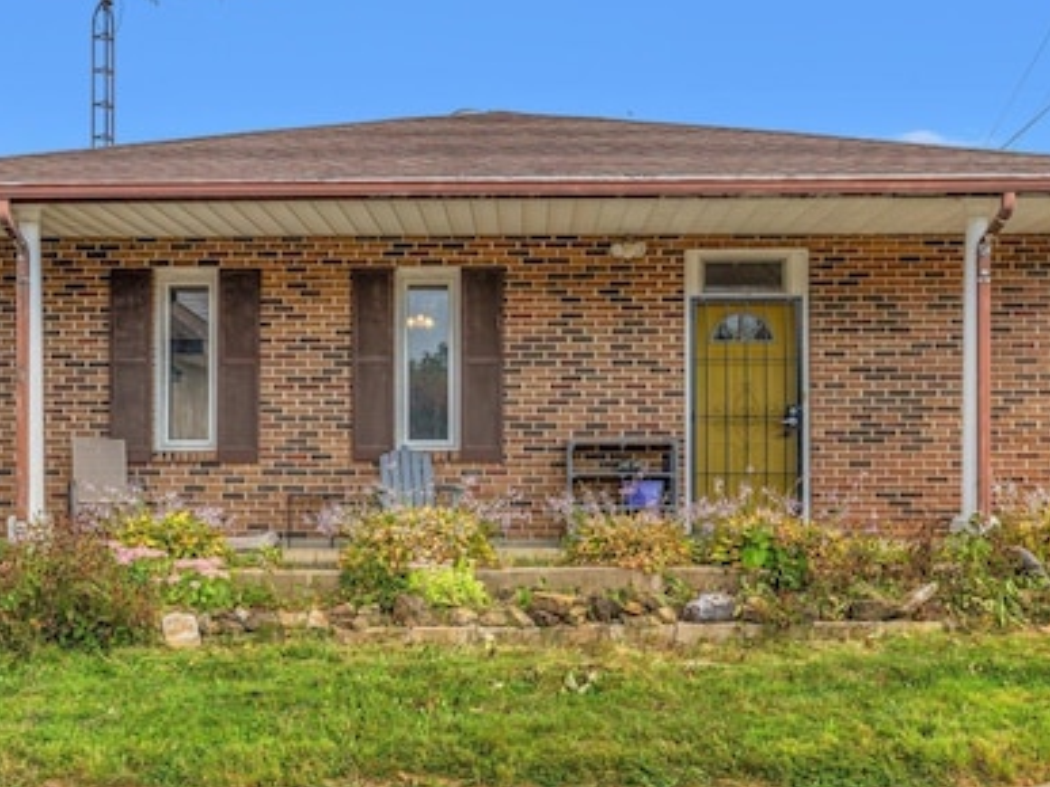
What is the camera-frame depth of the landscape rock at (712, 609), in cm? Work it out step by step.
Opposite edges: (681, 610), (736, 607)
True span across the view ~ 32.6 cm
Span in pixels = sqrt((736 - 681)**2 + (610 - 607)**2) = 55 px
Focal length ~ 1090 px
Distance from the camera = focal length * true span / span in pixels = 1090 * 32.6 / 55 = 646.1 cm
